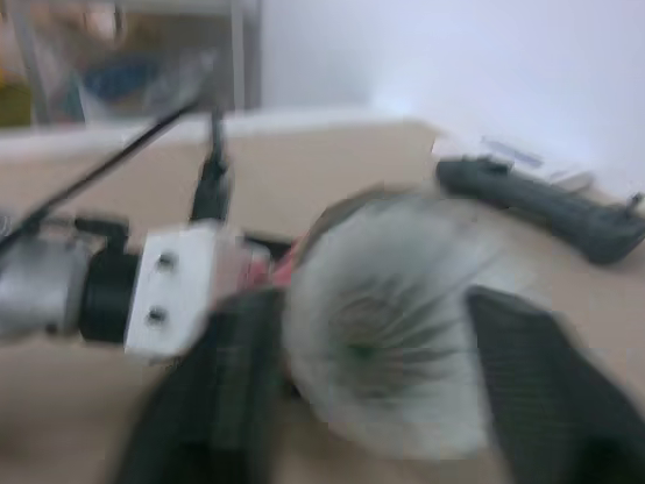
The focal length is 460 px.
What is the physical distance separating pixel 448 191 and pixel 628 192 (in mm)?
224

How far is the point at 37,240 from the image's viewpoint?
192 millimetres

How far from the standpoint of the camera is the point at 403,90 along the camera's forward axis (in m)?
0.81

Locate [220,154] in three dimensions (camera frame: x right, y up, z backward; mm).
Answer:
(-44, 38, -200)

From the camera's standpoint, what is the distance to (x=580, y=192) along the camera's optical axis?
0.57 m

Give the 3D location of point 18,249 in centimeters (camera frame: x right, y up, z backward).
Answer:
(-12.5, -0.3, -18.6)

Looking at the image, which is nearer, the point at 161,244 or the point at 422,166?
the point at 161,244

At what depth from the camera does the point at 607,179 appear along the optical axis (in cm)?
55.7

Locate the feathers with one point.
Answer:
(388, 347)

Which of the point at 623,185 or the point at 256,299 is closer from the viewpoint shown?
the point at 256,299

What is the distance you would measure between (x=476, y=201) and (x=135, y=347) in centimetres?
42.7

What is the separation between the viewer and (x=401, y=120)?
32.49 inches

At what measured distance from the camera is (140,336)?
16.5cm

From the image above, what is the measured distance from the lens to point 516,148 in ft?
2.13

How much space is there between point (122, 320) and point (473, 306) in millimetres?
158

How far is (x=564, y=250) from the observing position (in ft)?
1.38

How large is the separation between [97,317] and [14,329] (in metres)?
0.03

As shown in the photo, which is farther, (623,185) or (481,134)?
(481,134)
